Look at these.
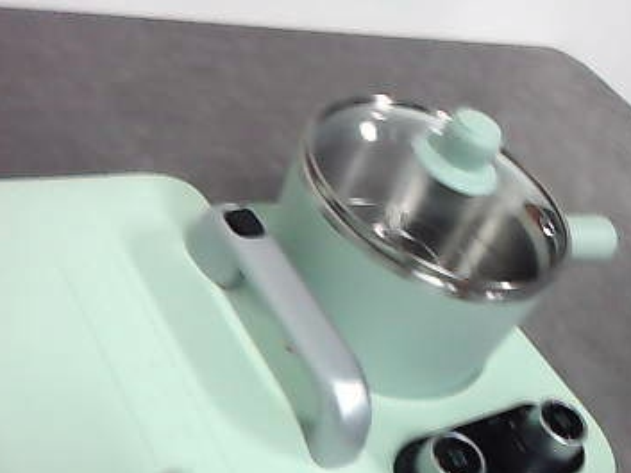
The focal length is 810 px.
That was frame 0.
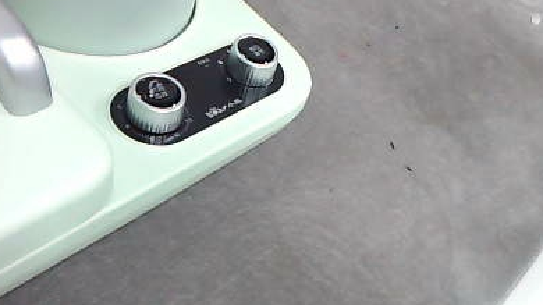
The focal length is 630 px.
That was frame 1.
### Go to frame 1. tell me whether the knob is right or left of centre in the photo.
left

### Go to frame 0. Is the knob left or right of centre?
right

